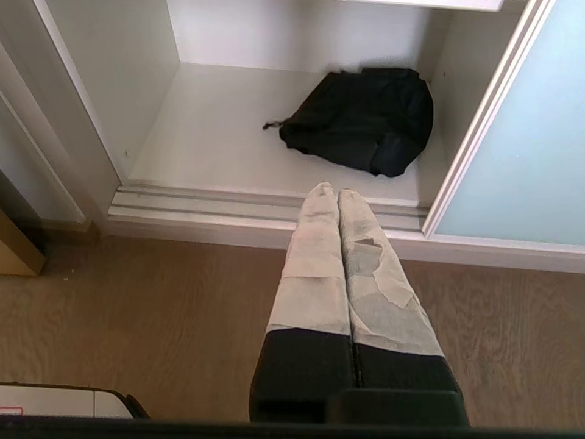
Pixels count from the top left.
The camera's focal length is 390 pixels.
1. Estimate the distance from the camera to the sliding wardrobe door seen at (564, 121). In cm, please. Digits only.
57.6
2. Estimate the distance from the camera to the surface at (245, 24). In cm, please. Digits only.
105.4
3. Estimate the distance from the camera to the surface at (273, 19). In cm, please. Digits only.
103.6
4. Estimate the distance from the camera to the surface at (180, 35). In cm, please. Digits only.
109.5
5. Estimate the distance from the camera to the bottom shelf seen at (198, 141). In cm, please. Digits only.
97.2
6. Estimate the distance from the camera to the black bag seen at (360, 118). In cm, please. Digits only.
90.3
